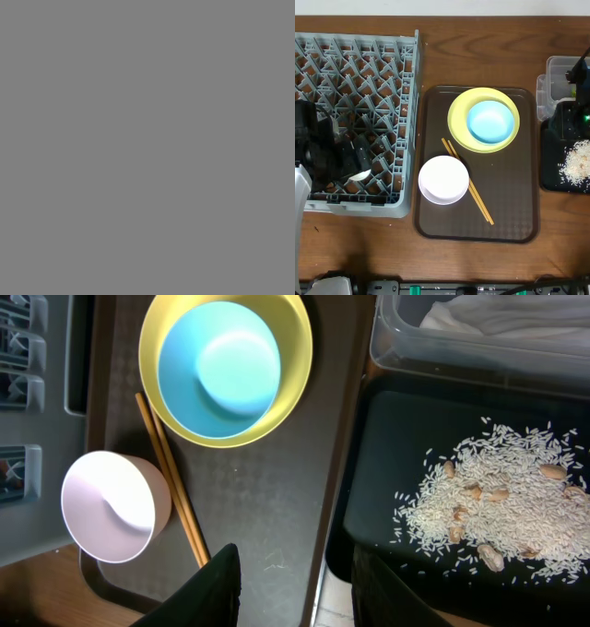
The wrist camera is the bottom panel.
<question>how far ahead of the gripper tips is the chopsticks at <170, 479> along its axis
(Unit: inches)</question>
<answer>8.9 inches</answer>
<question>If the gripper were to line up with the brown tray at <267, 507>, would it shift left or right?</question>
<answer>left</answer>
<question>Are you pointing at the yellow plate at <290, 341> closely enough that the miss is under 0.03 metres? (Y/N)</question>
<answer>N</answer>
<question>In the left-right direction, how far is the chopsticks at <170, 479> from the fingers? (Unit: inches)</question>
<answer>left 5.5 inches</answer>
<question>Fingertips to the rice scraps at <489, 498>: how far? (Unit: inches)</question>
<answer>9.5 inches</answer>
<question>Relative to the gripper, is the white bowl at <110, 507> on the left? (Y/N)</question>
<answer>Y</answer>
